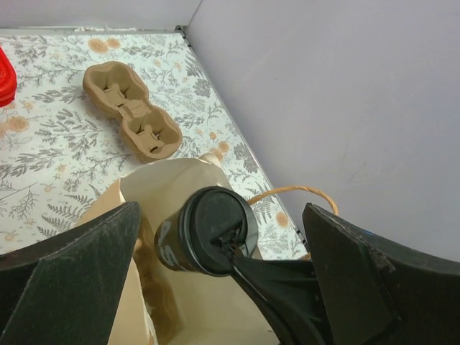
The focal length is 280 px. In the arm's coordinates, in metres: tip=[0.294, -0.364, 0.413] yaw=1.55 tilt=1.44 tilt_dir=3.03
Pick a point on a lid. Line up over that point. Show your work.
Lid: pixel (218, 219)
Going straight down, the gripper lands at: (79, 293)
Offset right in the picture ≈ 0.060 m
Offset up in the picture ≈ 0.039 m
Picture right, in the arm's axes = (cos(yaw), sin(yaw)) = (cos(1.55), sin(1.55)) = (0.021, 1.000)
Picture up, in the arm's axes = (-sin(yaw), cos(yaw)) = (-1.000, 0.021)
Move = offset right × picture right + offset up × picture up = 0.060 × (0.021, 1.000) + 0.039 × (-1.000, 0.021) = (-0.038, 0.061) m
Goal = tip + move = (0.294, -0.364) + (-0.038, 0.061) = (0.256, -0.303) m
Length of the move = √((-0.038)² + 0.061²) = 0.072 m
Already lined up (within 0.02 m)? 0.072 ≥ 0.02, so no
